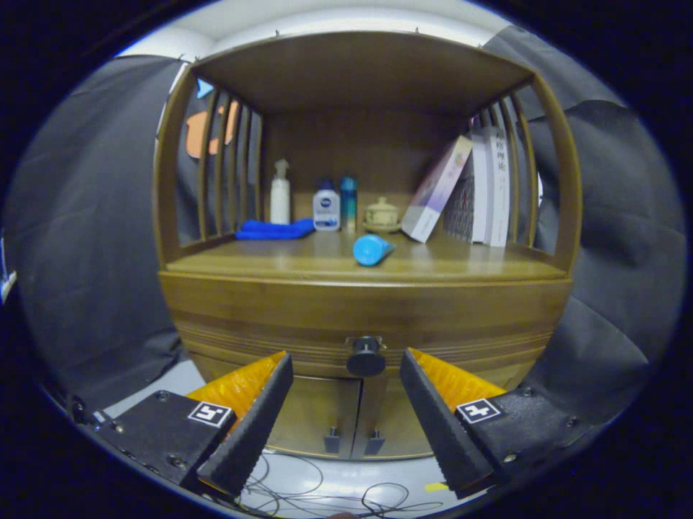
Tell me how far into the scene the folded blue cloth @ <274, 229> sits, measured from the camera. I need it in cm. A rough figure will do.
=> Approx. 43cm.
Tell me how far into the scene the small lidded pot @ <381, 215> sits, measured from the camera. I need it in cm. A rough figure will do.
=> Approx. 47cm.
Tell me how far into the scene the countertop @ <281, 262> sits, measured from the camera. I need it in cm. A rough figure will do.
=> Approx. 27cm.
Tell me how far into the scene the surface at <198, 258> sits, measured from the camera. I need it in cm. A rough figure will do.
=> Approx. 28cm.
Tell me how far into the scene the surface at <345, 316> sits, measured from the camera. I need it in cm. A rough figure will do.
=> Approx. 22cm.
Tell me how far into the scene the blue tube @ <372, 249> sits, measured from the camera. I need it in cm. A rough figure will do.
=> Approx. 24cm.
